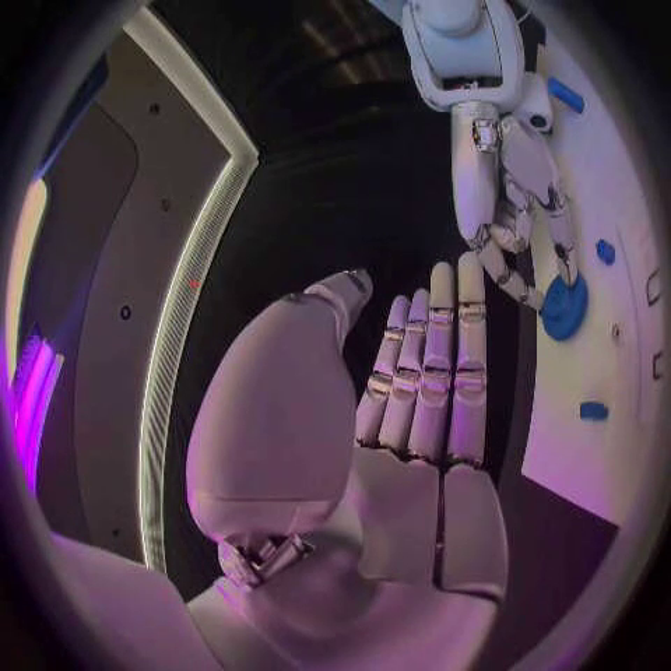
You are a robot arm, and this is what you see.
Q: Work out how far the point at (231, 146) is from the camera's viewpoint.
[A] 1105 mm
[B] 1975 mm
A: [A] 1105 mm
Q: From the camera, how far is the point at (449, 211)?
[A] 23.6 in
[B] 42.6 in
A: [A] 23.6 in
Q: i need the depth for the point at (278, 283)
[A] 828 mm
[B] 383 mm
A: [A] 828 mm
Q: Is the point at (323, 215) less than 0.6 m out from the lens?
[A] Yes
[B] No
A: [B] No
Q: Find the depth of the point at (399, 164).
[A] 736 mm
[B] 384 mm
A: [A] 736 mm
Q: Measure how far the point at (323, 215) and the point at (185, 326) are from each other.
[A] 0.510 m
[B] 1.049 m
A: [B] 1.049 m
